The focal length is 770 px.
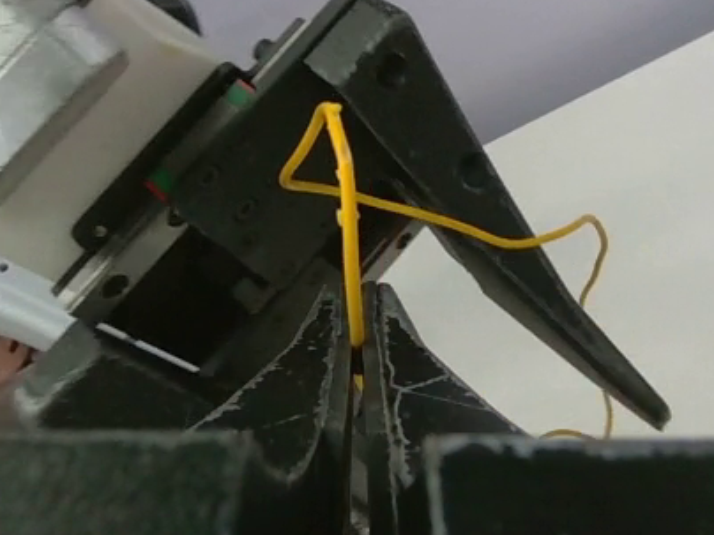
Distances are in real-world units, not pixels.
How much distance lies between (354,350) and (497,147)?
0.610 meters

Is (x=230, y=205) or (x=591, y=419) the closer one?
(x=230, y=205)

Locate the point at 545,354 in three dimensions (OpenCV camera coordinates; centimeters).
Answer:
(13.2, 6.0, 54.0)

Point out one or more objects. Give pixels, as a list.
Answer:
- yellow cable (347, 225)

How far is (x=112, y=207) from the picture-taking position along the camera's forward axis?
0.530 feet

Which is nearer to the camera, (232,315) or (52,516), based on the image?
(52,516)

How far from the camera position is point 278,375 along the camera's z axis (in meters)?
0.098

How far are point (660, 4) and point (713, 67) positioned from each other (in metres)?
0.092

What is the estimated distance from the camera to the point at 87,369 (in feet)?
0.485

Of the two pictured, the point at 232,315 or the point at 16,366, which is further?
the point at 16,366

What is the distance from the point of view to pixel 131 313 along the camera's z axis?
174 mm

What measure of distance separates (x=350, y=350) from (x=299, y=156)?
68 mm

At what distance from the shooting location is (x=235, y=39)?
64.1 centimetres

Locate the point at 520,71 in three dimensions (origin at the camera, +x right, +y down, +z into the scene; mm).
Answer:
(154, -186, 707)

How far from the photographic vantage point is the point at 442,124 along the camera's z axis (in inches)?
6.37

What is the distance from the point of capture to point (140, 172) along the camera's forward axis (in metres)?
0.160

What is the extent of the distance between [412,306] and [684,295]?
20.8cm

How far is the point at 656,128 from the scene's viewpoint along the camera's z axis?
621mm
